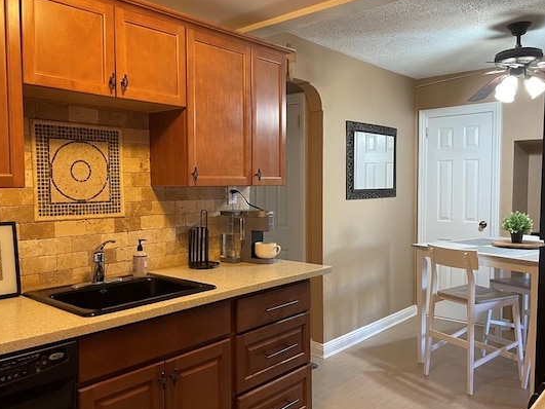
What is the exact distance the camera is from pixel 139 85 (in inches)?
86.5

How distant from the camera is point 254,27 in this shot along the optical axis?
2.94 meters

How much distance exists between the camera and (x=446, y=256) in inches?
131

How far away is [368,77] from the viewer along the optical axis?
171 inches

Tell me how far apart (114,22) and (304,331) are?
1.74 m

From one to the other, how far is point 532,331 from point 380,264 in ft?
5.24

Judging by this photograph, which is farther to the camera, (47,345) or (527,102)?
(527,102)

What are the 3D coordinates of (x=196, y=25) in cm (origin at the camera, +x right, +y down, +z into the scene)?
(-37, -86, 243)

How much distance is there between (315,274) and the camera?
8.65 ft

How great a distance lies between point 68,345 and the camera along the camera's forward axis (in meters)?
1.64

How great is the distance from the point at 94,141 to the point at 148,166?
12.7 inches

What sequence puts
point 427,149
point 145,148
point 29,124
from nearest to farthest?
point 29,124
point 145,148
point 427,149

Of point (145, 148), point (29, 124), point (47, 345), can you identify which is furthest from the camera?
point (145, 148)

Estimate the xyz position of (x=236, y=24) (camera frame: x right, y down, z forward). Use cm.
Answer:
(-21, -106, 296)

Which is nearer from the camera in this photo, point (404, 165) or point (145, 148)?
point (145, 148)

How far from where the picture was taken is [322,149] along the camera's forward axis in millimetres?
3865

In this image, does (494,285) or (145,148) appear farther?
(494,285)

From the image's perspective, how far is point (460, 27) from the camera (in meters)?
3.35

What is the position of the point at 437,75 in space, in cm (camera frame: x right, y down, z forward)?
(158, -123, 484)

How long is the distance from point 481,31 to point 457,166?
162 cm

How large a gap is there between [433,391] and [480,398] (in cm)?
29

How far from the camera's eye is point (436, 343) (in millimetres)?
3909

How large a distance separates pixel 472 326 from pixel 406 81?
254cm
